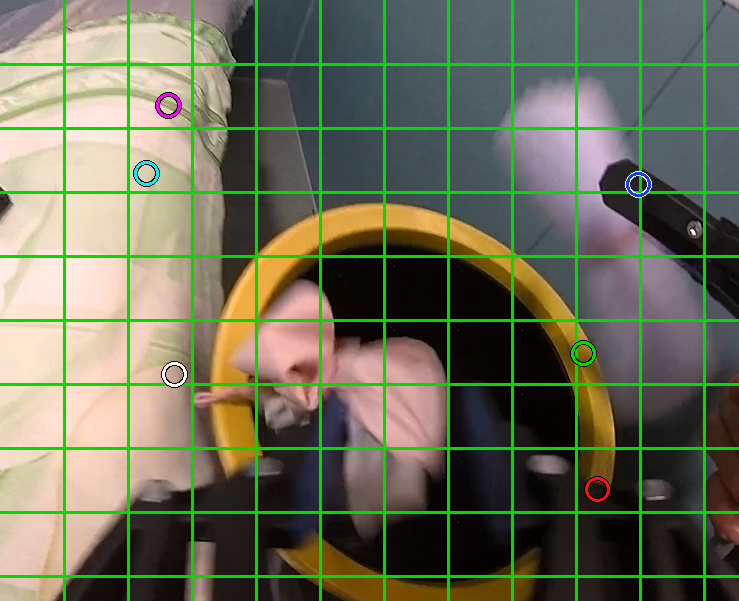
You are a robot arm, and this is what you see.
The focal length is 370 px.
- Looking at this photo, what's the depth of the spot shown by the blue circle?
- 3.7in
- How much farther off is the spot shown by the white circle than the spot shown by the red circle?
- 5.1in
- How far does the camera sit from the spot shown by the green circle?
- 9.9in
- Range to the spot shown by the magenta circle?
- 12.4in
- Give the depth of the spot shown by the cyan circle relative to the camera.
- 10.0in
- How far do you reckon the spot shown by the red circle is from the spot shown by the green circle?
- 8.5in
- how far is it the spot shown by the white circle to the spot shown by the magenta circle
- 11.6in
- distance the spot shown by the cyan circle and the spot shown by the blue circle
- 12.7in
